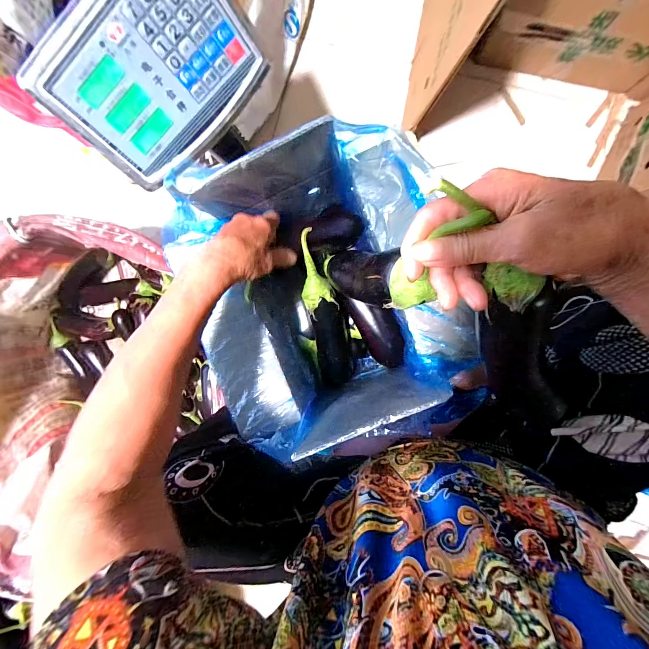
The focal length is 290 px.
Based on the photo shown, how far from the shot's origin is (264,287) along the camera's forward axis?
0.410m

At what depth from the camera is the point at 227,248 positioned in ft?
0.949

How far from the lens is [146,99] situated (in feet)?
1.158

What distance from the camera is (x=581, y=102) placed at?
582mm

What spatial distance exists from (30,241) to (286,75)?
1.925 feet

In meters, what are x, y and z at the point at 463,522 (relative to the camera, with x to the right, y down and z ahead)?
(0.115, 0.164, 0.244)

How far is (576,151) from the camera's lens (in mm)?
604

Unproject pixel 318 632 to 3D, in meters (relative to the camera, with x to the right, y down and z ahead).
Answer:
(-0.004, 0.220, 0.210)

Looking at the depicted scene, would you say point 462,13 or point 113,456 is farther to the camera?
point 462,13

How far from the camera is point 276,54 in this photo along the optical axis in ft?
1.970

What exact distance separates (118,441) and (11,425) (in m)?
0.704

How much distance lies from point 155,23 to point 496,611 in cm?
59.9

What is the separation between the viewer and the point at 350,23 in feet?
2.095

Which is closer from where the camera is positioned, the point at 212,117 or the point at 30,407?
the point at 212,117

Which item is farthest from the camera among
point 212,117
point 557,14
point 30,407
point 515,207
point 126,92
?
point 30,407

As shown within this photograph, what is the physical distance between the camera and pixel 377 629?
200mm

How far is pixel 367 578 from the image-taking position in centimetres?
22.8

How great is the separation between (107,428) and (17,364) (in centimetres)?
73.0

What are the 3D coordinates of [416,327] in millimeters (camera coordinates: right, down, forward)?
(116, 4, 372)

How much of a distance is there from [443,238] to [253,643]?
0.950ft

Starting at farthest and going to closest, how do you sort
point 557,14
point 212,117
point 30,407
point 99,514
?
point 30,407
point 557,14
point 212,117
point 99,514

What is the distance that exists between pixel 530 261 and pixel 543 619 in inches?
8.04

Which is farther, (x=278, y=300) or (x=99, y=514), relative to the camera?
(x=278, y=300)
